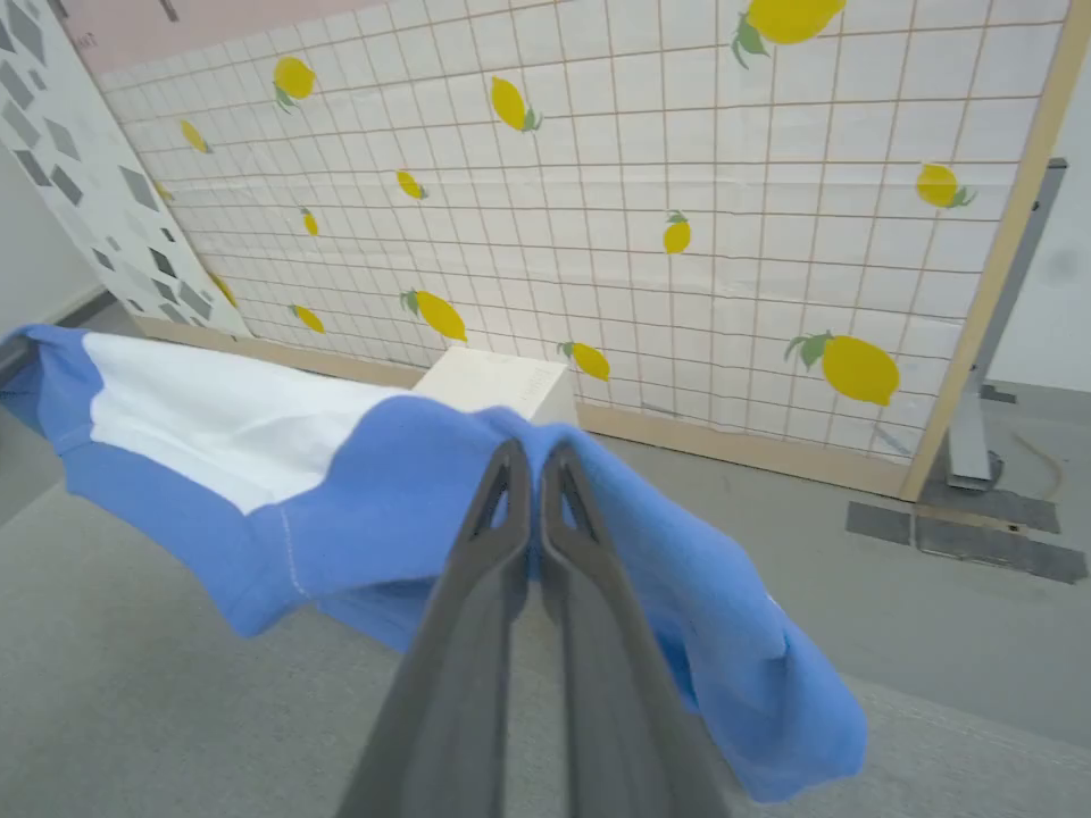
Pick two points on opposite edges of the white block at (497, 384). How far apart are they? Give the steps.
Physical size ≈ 23.9 cm
Opposite edges: (427, 373), (572, 397)
Apparent size = sqrt((572 - 427)^2 + (397 - 373)^2) = 147 px
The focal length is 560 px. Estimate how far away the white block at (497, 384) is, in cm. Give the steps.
Depth = focal length * physical size / apparent size = 560 * 23.9 / 147 = 91.0 cm
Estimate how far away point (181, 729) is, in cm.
30.1
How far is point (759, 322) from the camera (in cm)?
64.5
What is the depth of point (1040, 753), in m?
0.248
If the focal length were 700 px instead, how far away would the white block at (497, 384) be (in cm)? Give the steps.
Depth = focal length * physical size / apparent size = 700 * 23.9 / 147 = 113.8 cm
